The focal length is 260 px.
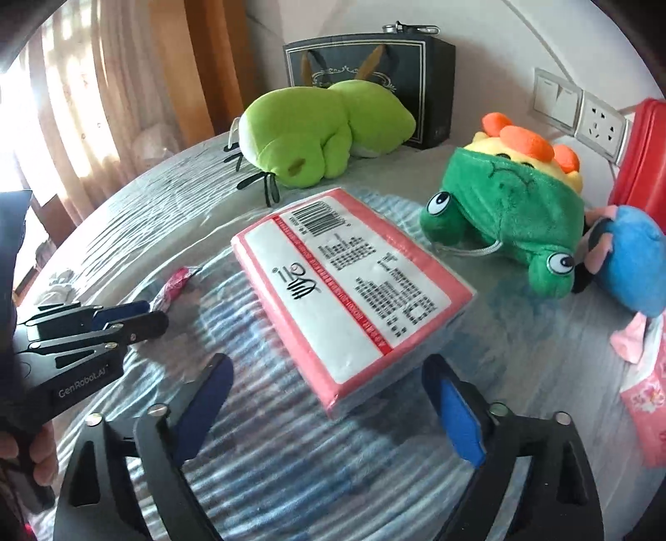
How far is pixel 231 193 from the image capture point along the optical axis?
0.897 ft

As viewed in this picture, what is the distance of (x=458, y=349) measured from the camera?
0.448 ft

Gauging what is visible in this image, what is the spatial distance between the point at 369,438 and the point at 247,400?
0.069m

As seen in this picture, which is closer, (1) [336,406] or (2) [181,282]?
(1) [336,406]

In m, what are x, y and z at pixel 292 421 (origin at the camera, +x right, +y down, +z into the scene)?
(-0.019, 0.072, 0.120)

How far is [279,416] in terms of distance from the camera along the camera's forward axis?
0.400ft

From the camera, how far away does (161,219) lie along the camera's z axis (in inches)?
10.63

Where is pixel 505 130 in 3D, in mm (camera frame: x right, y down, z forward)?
(131, -114, 130)

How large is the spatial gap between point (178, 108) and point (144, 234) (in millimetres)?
711

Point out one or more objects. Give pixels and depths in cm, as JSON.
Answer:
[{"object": "tissue pack", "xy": [354, 287], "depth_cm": 10.8}]

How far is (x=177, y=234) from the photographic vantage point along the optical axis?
0.238 m

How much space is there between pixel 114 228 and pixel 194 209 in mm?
168

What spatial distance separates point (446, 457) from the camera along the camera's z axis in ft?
0.320

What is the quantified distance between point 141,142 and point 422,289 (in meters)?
1.387

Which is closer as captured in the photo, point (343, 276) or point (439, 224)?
point (343, 276)

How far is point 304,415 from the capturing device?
0.122 metres

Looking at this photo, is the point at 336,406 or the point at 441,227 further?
the point at 441,227

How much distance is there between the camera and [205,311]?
171 mm
